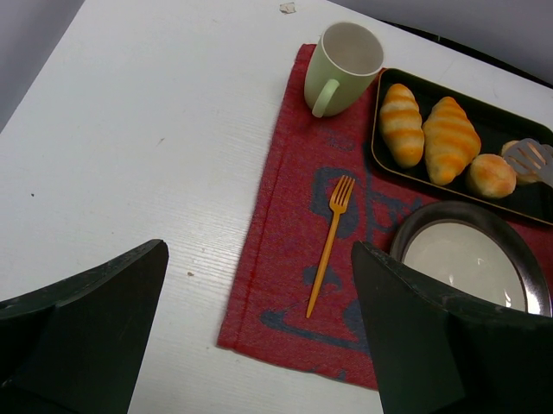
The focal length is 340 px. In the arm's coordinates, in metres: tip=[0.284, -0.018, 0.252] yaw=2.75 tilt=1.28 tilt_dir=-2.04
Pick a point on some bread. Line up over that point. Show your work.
Bread: at (400, 121)
Where the gripper would land: (211, 305)
Offset right in the picture: about 0.227 m
Offset up in the picture: about 0.239 m
Picture right, in the arm's axes = (cos(yaw), sin(yaw)) = (cos(2.75), sin(2.75)) = (-0.924, 0.382)
Picture up, in the arm's axes = (-sin(yaw), cos(yaw)) = (-0.382, -0.924)
Move = offset right * picture right + offset up * picture up = 0.227 * (-0.924, 0.382) + 0.239 * (-0.382, -0.924) = (-0.301, -0.134) m
New position = tip + move = (0.284, -0.018) + (-0.301, -0.134) = (-0.017, -0.152) m
Distance to move = sqrt((-0.301)^2 + (-0.134)^2) = 0.329 m
Lined up already (within 0.02 m)? 0.329 >= 0.02, so no
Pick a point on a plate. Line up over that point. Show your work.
Plate: at (455, 241)
Where the gripper would land: (211, 305)
Offset right in the picture: about 0.307 m
Offset up in the picture: about 0.088 m
Picture right, in the arm's axes = (cos(yaw), sin(yaw)) = (cos(2.75), sin(2.75)) = (-0.924, 0.382)
Picture up, in the arm's axes = (-sin(yaw), cos(yaw)) = (-0.382, -0.924)
Move = offset right * picture right + offset up * picture up = 0.307 * (-0.924, 0.382) + 0.088 * (-0.382, -0.924) = (-0.317, 0.036) m
New position = tip + move = (0.284, -0.018) + (-0.317, 0.036) = (-0.033, 0.018) m
Distance to move = sqrt((-0.317)^2 + 0.036^2) = 0.319 m
Lined up already (within 0.02 m)? 0.319 >= 0.02, so no
